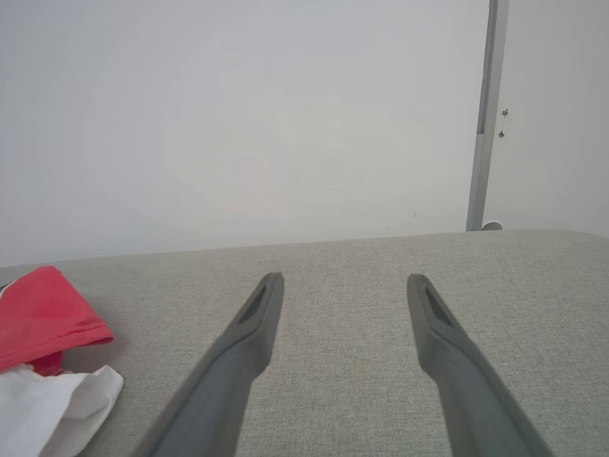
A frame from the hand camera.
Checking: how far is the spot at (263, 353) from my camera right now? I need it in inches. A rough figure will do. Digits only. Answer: 3
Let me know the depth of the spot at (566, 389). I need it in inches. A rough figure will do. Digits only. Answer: 8
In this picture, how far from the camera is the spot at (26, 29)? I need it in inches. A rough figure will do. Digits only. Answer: 19
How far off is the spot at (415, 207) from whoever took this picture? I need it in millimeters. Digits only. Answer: 578
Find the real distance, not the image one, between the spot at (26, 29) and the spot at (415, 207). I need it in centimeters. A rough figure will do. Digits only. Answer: 68
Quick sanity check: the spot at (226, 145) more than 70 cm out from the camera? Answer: no
